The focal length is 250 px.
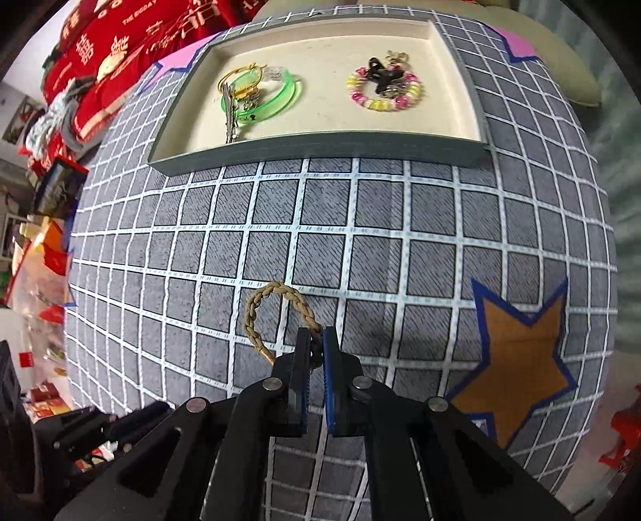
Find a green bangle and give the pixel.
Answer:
(277, 100)

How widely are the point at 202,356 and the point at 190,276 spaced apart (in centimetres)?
6.7

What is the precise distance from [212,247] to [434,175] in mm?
180

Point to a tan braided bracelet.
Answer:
[272, 310]

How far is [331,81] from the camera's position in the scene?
0.181 m

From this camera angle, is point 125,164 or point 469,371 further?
point 125,164

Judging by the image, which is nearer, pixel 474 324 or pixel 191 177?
pixel 474 324

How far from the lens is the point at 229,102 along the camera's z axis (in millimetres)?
172

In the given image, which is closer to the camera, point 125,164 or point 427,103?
point 427,103

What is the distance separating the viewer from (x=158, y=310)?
19.5 cm

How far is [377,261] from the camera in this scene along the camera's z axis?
0.157 metres

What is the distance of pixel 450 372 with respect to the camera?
0.451 ft

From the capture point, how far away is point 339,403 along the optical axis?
0.066 metres

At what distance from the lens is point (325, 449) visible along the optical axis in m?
0.149

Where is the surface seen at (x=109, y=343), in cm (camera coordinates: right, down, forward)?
(-24.8, 8.4, 21.3)

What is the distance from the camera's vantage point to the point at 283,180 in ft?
0.588

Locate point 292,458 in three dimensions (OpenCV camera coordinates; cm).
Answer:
(-1.7, 14.4, 15.3)

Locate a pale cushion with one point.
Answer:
[561, 67]

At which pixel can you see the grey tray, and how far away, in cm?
(320,150), 16.5 cm

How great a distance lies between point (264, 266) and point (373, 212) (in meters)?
0.086

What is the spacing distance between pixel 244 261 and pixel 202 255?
0.043 meters
